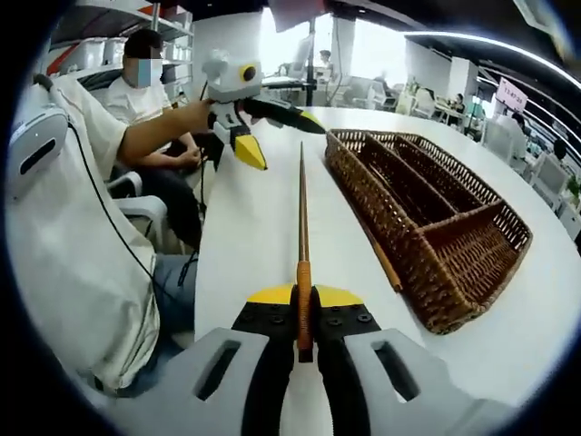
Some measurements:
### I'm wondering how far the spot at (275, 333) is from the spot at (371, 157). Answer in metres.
Roughly 0.331 meters in a straight line.

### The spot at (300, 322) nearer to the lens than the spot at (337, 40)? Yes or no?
Yes.

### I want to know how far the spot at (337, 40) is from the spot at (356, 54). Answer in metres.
0.544 meters or so.

